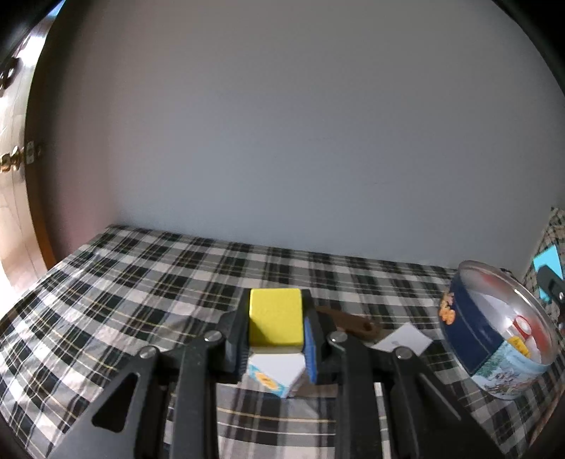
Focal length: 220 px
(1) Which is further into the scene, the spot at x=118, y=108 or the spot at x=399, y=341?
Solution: The spot at x=118, y=108
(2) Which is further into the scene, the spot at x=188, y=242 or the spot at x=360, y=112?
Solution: The spot at x=188, y=242
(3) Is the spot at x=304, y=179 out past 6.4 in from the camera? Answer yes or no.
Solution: Yes
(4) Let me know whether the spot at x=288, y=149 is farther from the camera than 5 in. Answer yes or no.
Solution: Yes
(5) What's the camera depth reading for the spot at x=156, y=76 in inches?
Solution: Approximately 10 in
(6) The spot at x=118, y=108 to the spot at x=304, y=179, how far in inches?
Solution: Approximately 16 in
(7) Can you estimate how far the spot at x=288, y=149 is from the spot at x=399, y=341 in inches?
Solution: Approximately 12 in
